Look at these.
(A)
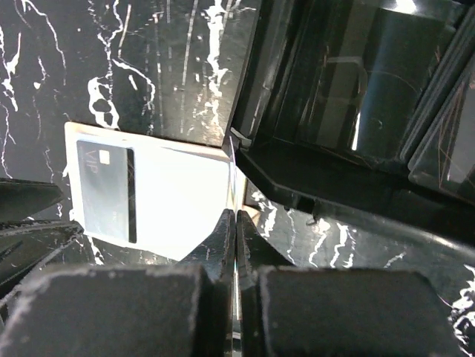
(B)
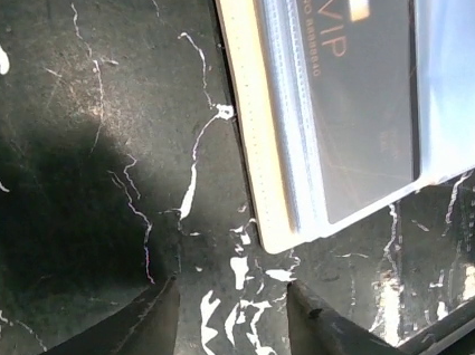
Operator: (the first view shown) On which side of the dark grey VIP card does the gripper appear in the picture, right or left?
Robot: Right.
